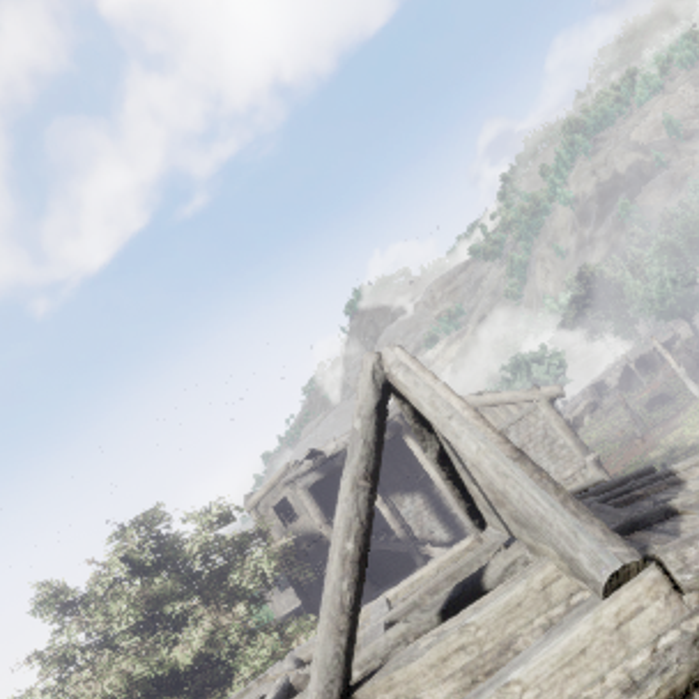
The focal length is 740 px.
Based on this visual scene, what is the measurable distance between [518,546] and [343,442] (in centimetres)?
1809

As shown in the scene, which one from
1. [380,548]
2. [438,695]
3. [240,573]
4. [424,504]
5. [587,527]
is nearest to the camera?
[587,527]

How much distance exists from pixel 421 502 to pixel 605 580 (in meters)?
24.4

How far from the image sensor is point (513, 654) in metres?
7.45

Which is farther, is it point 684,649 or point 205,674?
point 205,674

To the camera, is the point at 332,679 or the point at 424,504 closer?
the point at 332,679

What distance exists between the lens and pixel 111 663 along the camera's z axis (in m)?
19.8

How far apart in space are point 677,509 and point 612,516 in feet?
3.29

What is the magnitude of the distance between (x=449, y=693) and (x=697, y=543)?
131 inches

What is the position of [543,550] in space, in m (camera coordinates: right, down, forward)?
(2.09, 2.23, 7.88)

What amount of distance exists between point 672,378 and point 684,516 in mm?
63334

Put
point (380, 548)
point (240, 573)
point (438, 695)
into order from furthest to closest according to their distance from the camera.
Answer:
1. point (380, 548)
2. point (240, 573)
3. point (438, 695)

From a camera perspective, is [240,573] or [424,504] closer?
[240,573]

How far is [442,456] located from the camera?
37.7ft

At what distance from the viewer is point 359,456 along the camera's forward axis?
9.07 meters

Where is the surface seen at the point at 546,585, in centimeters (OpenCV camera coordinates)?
(207, 255, 767)

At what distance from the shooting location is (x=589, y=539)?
5.64 m

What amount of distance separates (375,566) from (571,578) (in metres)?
22.8

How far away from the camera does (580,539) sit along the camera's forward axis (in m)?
5.68

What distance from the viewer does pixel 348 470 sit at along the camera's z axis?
9.05m

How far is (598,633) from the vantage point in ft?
17.2

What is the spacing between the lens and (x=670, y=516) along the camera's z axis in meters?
7.50

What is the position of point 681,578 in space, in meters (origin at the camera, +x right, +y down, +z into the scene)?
(2.39, 1.69, 5.30)
